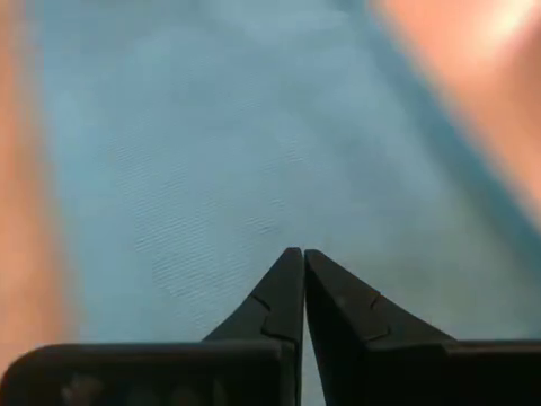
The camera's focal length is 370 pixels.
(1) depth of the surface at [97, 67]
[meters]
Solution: 0.207
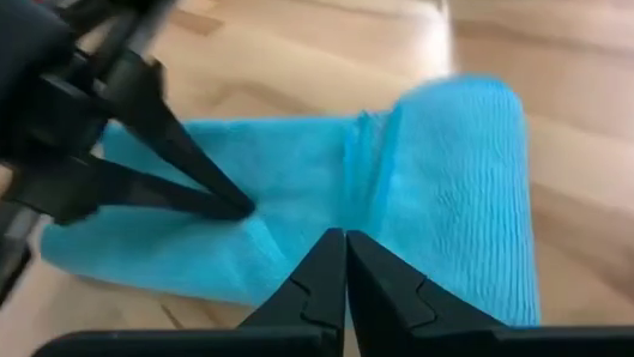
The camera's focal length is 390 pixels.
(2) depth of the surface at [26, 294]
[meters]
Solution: 0.213
